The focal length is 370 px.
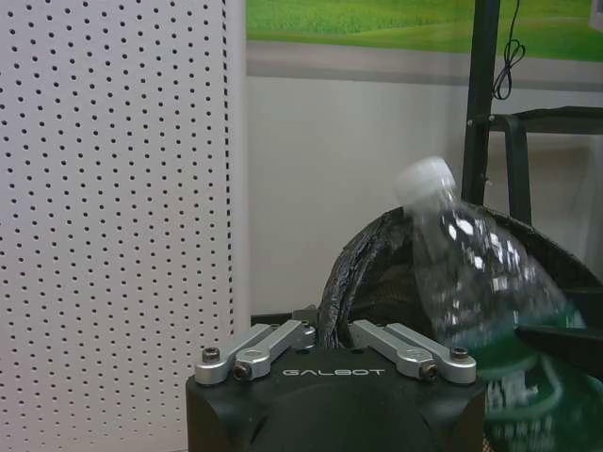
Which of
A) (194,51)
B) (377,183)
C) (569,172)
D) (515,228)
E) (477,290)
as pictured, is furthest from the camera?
(569,172)

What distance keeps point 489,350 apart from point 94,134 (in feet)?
1.345

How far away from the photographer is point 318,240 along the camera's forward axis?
39.74 inches

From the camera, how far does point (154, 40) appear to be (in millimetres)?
387

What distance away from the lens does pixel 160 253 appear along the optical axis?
423 millimetres

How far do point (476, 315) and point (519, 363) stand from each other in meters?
0.029

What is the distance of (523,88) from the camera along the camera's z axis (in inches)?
41.28

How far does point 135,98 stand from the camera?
39.2 centimetres

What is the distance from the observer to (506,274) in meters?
0.189

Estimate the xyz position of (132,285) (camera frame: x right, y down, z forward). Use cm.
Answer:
(-19.3, 6.0, 42.2)

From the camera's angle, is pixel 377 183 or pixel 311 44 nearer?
pixel 311 44

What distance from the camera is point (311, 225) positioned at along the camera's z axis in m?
0.998

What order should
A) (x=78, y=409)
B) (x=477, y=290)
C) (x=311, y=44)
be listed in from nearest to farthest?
(x=477, y=290), (x=78, y=409), (x=311, y=44)

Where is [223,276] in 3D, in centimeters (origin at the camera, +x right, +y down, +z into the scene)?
(-9.3, 5.2, 44.3)

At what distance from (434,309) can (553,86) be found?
1.182 m

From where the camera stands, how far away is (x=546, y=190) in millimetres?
1118

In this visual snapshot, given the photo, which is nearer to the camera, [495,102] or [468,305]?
[468,305]

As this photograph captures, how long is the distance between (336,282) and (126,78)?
33.4 cm

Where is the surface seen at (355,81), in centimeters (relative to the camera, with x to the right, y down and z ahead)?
(13.9, -39.1, 95.4)

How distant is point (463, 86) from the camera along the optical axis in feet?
3.326

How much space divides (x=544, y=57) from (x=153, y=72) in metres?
1.119

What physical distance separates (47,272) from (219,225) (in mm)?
190
